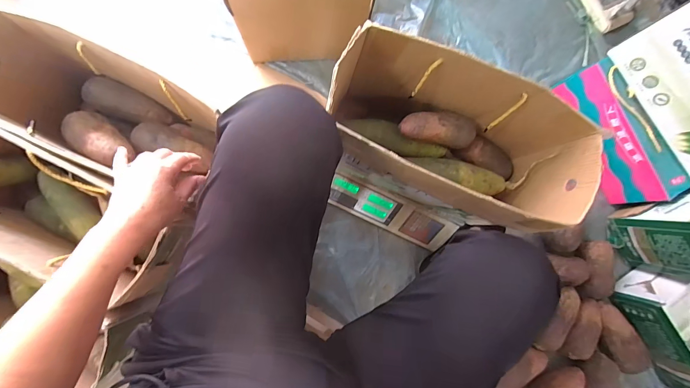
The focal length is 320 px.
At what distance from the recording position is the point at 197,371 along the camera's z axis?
0.322m

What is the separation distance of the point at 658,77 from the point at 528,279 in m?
0.644

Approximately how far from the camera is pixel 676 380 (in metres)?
0.757

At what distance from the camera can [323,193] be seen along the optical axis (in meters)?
0.366

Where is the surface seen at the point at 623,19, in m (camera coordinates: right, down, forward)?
(0.726, -0.456, 0.832)

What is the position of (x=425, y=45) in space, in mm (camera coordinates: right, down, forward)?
(108, -199, 428)

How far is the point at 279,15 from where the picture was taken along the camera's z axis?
1.912ft

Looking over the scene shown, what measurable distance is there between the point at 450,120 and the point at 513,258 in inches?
10.21

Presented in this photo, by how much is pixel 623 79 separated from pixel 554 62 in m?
0.191

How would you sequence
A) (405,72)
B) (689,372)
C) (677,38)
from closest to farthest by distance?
(405,72)
(677,38)
(689,372)

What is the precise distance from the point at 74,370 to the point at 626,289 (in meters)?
1.078

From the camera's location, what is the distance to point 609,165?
778mm

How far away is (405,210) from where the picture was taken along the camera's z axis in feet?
2.310

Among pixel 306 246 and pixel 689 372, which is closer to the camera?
pixel 306 246

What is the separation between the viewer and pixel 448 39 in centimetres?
82.0

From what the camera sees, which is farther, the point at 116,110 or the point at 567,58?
the point at 567,58

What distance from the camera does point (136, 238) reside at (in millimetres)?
341

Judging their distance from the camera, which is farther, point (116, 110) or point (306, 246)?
point (116, 110)

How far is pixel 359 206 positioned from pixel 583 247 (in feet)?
1.853

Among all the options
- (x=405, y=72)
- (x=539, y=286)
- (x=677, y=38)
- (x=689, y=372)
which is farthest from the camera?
(x=689, y=372)

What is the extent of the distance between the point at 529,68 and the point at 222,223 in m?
0.874

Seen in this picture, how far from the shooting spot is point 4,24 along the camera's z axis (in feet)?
1.571

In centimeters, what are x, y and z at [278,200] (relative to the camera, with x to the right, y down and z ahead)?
(-7.0, 0.7, 33.8)
